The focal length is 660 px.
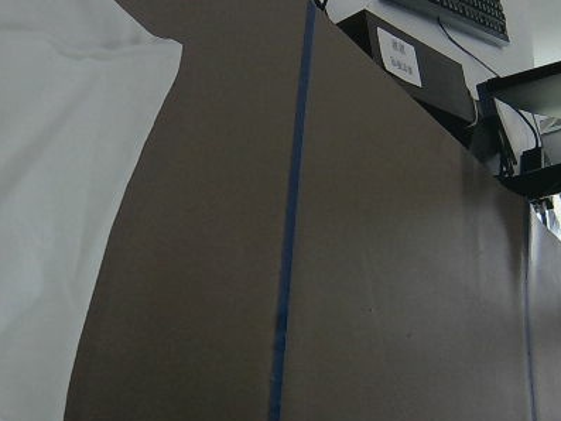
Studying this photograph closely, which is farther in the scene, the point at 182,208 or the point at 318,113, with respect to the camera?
the point at 318,113

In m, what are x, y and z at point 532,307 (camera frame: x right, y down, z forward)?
(0.286, 0.111, 0.759)

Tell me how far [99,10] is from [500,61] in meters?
1.00

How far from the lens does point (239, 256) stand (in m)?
0.40

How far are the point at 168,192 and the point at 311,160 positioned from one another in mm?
148

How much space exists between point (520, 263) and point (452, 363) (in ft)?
0.76

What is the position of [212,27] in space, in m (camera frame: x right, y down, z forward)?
(-0.044, -0.119, 0.432)

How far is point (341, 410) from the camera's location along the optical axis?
1.446 feet

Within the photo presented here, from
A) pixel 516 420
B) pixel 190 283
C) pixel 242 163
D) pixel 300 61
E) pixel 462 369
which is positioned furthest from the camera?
pixel 516 420

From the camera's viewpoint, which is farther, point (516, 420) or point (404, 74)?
point (404, 74)

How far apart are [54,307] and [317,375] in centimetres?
20.2

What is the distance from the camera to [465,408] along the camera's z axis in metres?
0.58

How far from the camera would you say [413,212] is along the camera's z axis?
0.59 m

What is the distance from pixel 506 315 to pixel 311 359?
13.49 inches

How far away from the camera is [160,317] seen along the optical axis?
34.0 centimetres

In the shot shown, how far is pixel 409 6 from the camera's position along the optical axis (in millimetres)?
936

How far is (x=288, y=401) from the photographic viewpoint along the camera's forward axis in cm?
40.2

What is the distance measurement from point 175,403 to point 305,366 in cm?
11.3

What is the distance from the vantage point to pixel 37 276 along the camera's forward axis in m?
0.28

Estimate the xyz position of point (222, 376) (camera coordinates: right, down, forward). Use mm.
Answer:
(-33, 93, 365)

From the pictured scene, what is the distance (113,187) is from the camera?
12.84 inches

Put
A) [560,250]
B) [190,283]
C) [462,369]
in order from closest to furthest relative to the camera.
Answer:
1. [190,283]
2. [462,369]
3. [560,250]

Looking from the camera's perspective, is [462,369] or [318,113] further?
[462,369]
